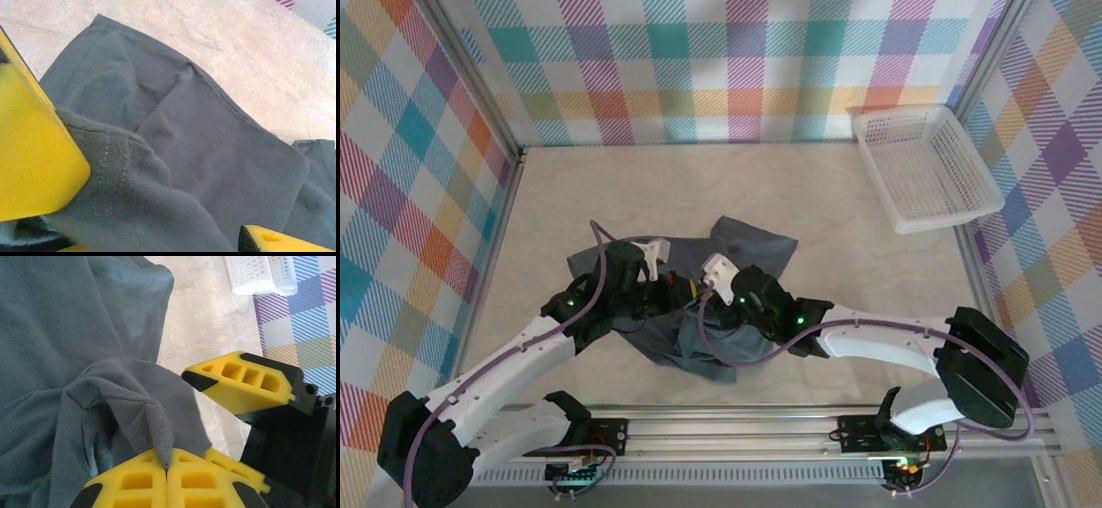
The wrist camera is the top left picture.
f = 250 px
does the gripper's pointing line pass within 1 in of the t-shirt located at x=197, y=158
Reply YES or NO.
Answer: NO
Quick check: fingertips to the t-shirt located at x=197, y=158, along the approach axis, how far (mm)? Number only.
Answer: 161
